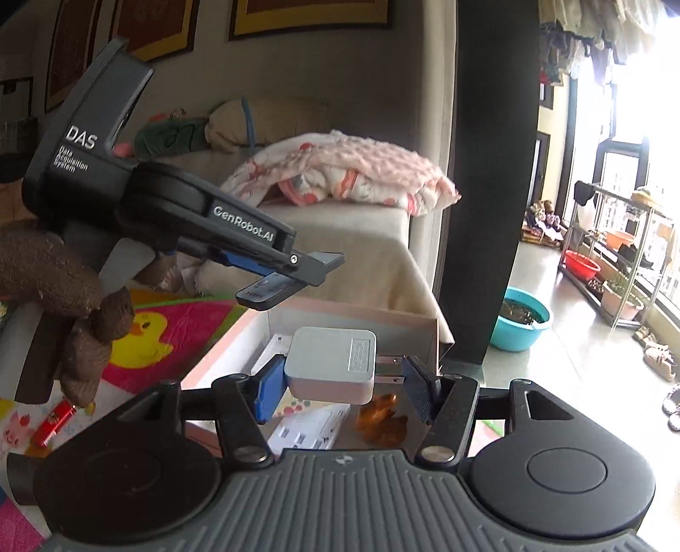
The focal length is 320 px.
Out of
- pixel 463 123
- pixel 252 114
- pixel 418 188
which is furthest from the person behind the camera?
pixel 252 114

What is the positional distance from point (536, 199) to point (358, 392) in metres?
3.694

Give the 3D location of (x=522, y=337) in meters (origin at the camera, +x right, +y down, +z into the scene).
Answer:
(0.736, 0.212, 1.153)

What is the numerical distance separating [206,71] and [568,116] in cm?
348.1

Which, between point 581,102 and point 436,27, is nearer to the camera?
point 436,27

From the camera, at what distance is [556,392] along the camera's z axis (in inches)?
40.04

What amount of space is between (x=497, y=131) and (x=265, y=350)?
2.640 ft

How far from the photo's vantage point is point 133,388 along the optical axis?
11.07 inches

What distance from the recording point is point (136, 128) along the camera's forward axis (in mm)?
1229

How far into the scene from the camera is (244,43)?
101.8 cm

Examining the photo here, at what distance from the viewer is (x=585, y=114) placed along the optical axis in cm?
212.3

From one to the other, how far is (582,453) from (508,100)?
0.939 meters

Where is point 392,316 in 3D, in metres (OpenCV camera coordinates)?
(0.051, 0.033, 0.332)

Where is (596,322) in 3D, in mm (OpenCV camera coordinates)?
(1539, 225, 1471)

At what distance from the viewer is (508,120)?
0.710 m

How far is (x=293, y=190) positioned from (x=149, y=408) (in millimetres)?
420

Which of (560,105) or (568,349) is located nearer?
(568,349)

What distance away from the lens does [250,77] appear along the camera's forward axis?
3.523ft

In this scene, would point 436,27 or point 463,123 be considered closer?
point 436,27

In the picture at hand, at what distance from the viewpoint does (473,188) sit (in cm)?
80.2

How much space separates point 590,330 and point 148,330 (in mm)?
1977

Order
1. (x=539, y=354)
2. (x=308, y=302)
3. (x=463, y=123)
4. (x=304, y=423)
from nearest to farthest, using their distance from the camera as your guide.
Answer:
(x=304, y=423) < (x=308, y=302) < (x=463, y=123) < (x=539, y=354)

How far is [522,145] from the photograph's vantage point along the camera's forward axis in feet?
2.442
